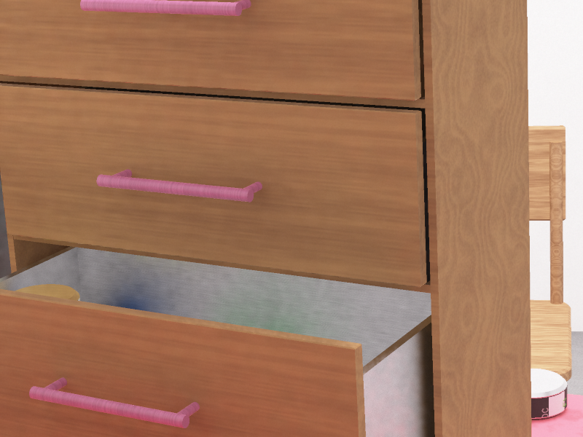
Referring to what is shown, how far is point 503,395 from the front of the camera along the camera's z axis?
1.433m

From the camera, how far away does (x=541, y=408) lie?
178.4cm

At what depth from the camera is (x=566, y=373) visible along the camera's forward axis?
2917 mm

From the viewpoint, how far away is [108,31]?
136.2 cm

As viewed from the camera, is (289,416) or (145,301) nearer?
(289,416)

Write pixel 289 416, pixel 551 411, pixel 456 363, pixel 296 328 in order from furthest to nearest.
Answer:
pixel 551 411 > pixel 296 328 > pixel 456 363 > pixel 289 416

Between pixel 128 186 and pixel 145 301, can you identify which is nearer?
pixel 128 186

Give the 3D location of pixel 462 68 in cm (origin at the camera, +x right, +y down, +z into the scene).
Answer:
(14.4, -12.7, 127.6)

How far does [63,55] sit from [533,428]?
2.419ft

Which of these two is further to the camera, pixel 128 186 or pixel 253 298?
pixel 253 298

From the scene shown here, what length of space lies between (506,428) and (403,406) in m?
0.217

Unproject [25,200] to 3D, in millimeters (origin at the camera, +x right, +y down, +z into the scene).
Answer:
(-258, -17, 1467)

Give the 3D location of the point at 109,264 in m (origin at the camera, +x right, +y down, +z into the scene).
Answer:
(-0.187, 0.047, 1.557)

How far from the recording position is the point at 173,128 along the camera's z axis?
1.354 m

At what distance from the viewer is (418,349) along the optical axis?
50.57 inches

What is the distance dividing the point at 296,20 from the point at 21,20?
296 millimetres

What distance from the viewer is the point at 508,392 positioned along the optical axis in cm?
144.4

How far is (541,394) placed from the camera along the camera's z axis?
178.2 cm

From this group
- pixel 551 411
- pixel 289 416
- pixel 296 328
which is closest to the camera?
pixel 289 416

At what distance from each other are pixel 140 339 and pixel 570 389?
2.851m

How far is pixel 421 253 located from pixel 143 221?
282 mm

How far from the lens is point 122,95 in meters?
1.373

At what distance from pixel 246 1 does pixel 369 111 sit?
0.465 feet
